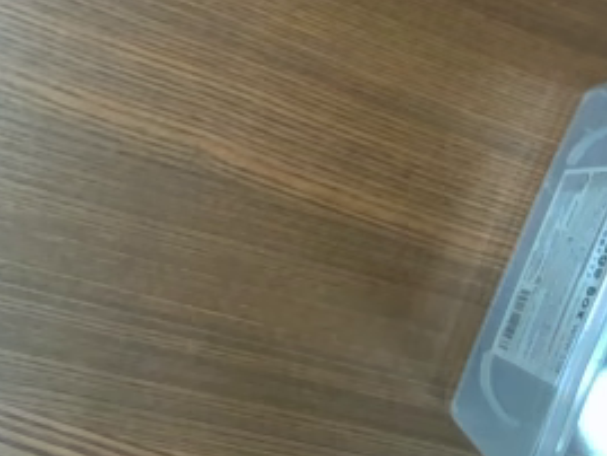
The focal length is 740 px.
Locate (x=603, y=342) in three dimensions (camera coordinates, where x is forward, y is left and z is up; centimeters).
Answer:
(23.6, -9.5, -3.6)

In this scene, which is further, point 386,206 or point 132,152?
point 386,206

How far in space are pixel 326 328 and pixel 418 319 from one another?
0.04 m

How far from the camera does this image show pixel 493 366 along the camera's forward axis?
30.4cm

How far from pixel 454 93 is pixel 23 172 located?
18.2 centimetres

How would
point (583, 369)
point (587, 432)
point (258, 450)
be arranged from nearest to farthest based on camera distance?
point (583, 369)
point (258, 450)
point (587, 432)

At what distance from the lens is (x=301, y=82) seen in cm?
30.6

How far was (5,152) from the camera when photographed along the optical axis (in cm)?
28.7

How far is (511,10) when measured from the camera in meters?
0.32

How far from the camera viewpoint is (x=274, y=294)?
0.31 m

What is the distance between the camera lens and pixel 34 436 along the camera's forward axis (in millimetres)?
298

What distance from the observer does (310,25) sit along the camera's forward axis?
0.30 metres

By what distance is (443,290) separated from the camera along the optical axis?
1.069 ft

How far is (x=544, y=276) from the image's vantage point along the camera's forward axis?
0.946 ft

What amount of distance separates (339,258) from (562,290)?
0.09 m

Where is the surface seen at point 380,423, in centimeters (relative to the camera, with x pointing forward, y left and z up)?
(32.6, -3.4, -8.7)

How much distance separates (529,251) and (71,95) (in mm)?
201

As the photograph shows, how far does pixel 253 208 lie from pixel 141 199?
0.153ft

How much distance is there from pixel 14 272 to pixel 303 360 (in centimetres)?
12.6

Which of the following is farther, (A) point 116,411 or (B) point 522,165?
(B) point 522,165

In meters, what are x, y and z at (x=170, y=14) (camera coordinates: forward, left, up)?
(0.294, 0.054, 0.085)

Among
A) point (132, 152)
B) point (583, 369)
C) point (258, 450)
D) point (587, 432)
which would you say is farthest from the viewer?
point (587, 432)
